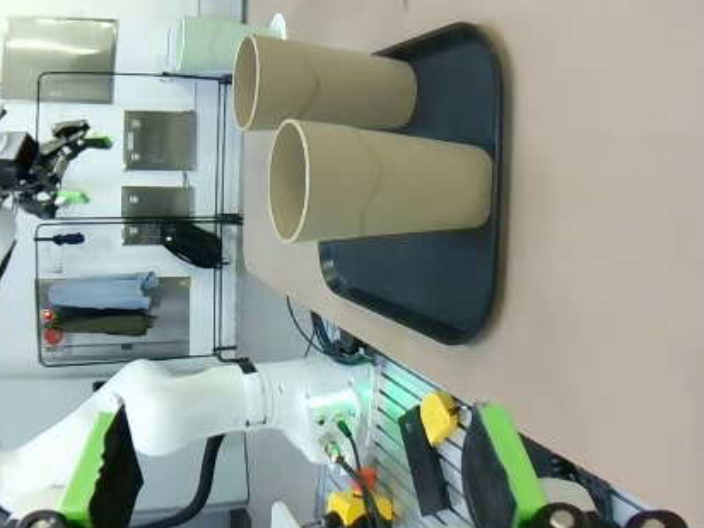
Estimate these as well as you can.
Who is nearer to the camera, point (113, 60) or point (407, 409)?
point (407, 409)
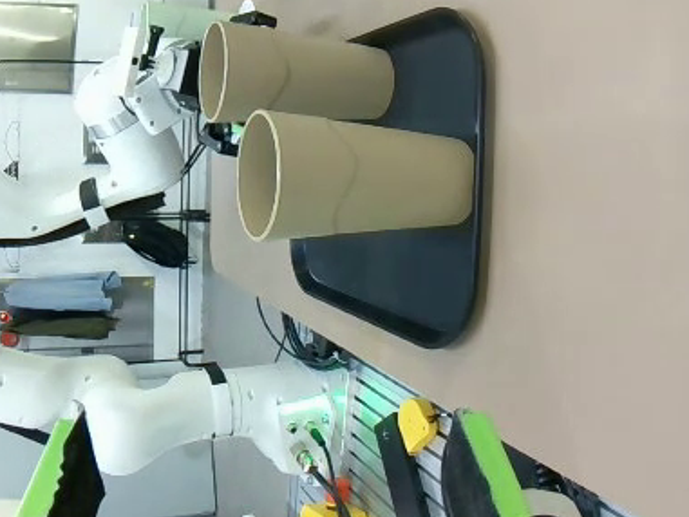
Who is nearer to the camera, point (405, 143) or point (594, 76)?
point (594, 76)
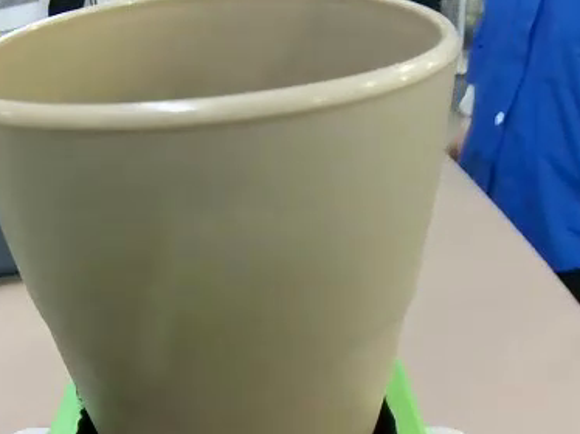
Who is nearer to the camera, point (186, 416) or point (329, 67)?
point (186, 416)
